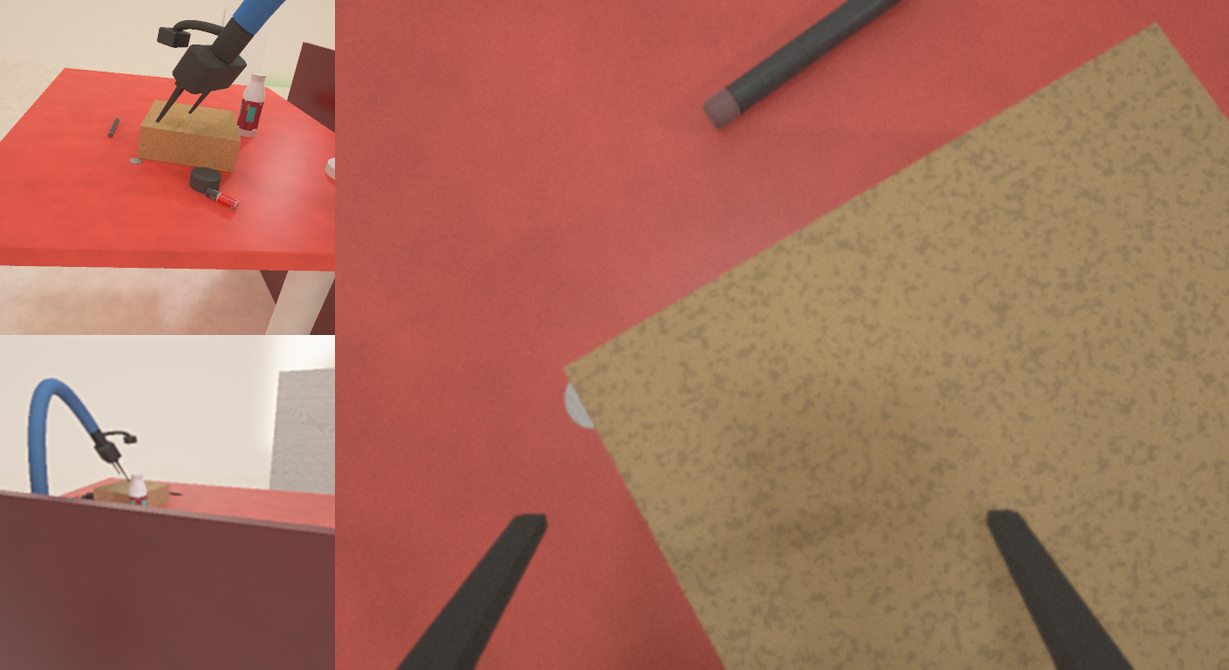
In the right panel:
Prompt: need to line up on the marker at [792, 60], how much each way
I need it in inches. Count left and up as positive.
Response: (-0.3, 3.7)

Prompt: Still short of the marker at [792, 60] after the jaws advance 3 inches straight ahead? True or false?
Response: true

